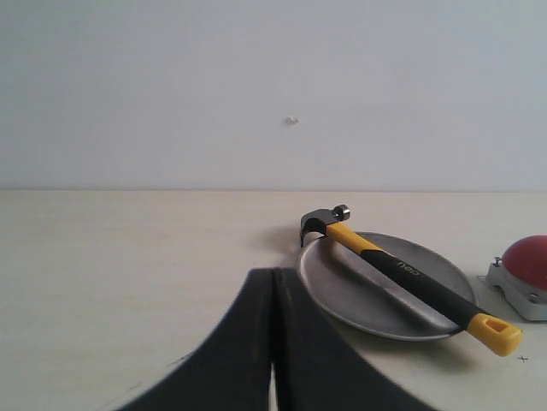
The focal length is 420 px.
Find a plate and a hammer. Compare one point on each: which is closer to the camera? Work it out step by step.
Plate: at (343, 282), depth ≈ 48.0 cm
Hammer: at (500, 336), depth ≈ 36.6 cm
Depths: 36.6 < 48.0
Closer to the camera: hammer
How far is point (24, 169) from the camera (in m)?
0.621
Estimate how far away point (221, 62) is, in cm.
59.9
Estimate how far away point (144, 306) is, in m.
0.432
